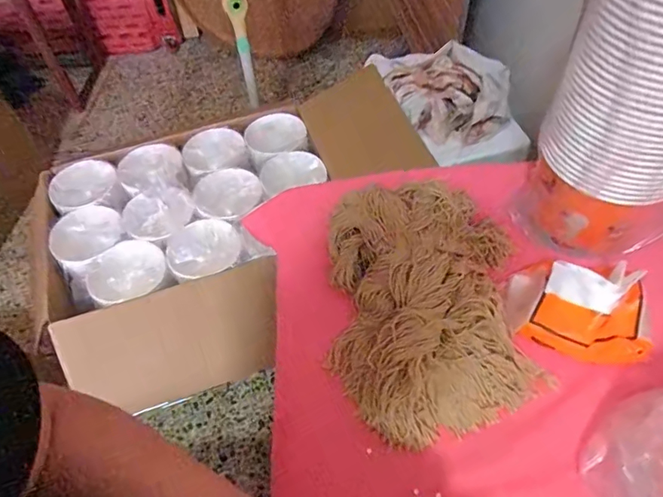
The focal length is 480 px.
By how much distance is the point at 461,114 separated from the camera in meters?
1.08

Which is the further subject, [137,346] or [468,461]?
[137,346]

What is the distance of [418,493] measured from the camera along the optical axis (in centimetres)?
48.3

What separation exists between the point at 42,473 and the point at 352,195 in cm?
44.7

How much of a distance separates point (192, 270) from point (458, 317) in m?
0.65

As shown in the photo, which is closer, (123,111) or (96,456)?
(96,456)

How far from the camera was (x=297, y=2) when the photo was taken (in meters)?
1.78

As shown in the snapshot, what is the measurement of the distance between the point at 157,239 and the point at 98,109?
100.1 centimetres

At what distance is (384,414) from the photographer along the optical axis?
19.85 inches

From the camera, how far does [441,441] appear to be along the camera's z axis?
1.663 feet

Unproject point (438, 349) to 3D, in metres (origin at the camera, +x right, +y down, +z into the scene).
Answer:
(0.118, 0.111, 0.523)

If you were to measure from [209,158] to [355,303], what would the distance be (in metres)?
0.73

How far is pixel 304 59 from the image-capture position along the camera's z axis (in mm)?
1920

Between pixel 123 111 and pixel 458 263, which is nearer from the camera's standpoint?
pixel 458 263

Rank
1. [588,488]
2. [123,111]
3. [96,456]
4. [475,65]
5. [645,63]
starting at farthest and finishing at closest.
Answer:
1. [123,111]
2. [475,65]
3. [588,488]
4. [645,63]
5. [96,456]

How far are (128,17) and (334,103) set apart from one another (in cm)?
124.1

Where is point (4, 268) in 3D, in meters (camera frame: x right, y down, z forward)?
(-0.992, 0.061, 1.448)

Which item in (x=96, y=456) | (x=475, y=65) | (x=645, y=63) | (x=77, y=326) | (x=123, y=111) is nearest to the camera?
(x=96, y=456)

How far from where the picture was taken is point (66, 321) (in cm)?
93.7

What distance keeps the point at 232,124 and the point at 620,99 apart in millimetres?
967

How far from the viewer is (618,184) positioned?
50.3 cm

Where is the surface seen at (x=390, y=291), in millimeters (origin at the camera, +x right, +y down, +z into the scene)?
(68, 50, 550)

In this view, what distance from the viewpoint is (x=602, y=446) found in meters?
0.48
